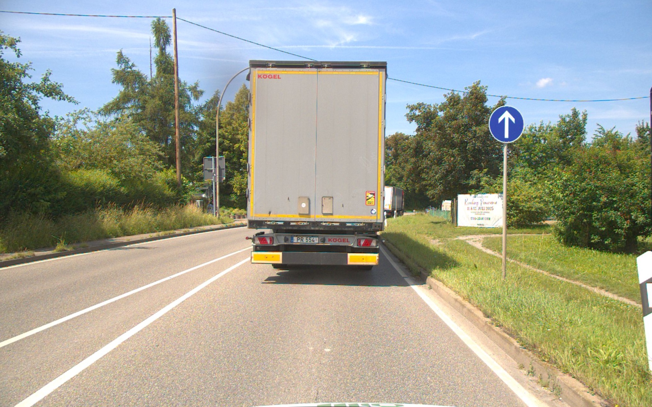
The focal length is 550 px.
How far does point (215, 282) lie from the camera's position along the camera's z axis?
10.4 metres

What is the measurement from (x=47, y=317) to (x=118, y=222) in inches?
589

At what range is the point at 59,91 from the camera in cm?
1593

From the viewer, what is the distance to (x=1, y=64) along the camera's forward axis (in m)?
15.2

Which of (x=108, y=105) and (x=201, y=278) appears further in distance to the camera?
(x=108, y=105)

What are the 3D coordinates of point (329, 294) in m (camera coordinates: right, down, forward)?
(-0.03, 1.50, 9.14)

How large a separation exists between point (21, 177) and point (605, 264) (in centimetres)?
1726

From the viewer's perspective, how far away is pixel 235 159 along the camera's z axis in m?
59.8

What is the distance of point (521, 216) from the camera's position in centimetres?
2866

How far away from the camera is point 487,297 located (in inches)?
282

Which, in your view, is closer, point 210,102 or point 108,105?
point 108,105

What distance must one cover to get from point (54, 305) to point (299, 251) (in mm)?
4434

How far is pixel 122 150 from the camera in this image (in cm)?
2463

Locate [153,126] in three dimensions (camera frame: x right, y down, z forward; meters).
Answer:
(-12.19, -4.81, 37.58)

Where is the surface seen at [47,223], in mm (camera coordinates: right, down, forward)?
(-8549, 654, 16495)

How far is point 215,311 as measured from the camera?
7.67m

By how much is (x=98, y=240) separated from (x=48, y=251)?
4.28 m

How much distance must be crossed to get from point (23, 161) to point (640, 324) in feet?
49.8

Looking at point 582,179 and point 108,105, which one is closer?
point 582,179

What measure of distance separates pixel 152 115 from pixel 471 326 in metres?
32.5

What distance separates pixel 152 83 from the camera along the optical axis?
38772mm

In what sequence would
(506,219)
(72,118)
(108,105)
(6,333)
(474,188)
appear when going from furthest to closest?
(108,105), (474,188), (506,219), (72,118), (6,333)

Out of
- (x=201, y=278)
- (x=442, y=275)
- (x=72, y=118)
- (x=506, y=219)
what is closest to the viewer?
(x=442, y=275)
